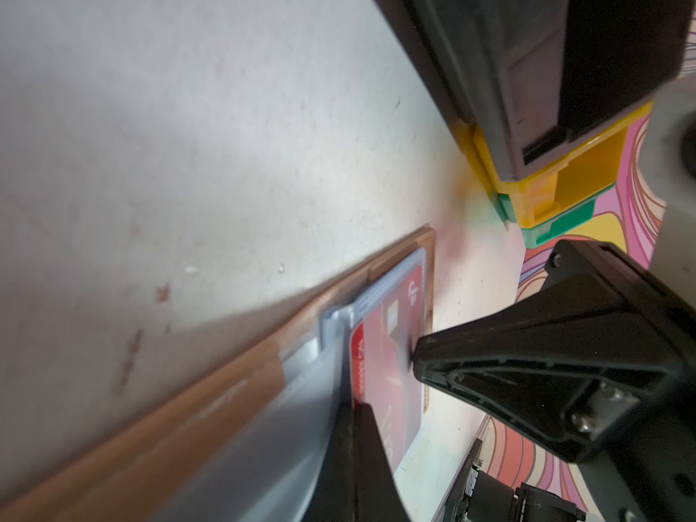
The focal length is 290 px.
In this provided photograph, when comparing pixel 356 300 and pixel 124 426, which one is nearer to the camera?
pixel 124 426

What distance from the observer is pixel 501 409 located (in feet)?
0.407

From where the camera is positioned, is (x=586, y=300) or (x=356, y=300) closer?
(x=356, y=300)

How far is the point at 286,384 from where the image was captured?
0.250 feet

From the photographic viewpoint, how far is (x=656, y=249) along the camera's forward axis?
0.382 ft

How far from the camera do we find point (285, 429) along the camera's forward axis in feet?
0.254

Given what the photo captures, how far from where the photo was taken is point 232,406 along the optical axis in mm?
65

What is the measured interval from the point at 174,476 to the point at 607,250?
18.4cm

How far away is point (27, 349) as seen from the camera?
3.8cm

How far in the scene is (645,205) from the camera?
1.947 feet

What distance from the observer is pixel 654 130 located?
0.084 meters

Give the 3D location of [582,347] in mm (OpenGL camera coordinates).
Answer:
(82, -28, -101)

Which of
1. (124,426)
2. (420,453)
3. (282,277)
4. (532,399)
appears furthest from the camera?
(420,453)

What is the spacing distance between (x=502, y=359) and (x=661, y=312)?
0.059 m

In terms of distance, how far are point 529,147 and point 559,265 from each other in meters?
0.060

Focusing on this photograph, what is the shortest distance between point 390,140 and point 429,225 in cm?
5.9

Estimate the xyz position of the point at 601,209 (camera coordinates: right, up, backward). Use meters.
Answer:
(0.552, 0.106, -0.626)

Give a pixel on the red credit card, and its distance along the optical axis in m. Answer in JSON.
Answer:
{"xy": [388, 361], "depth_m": 0.108}
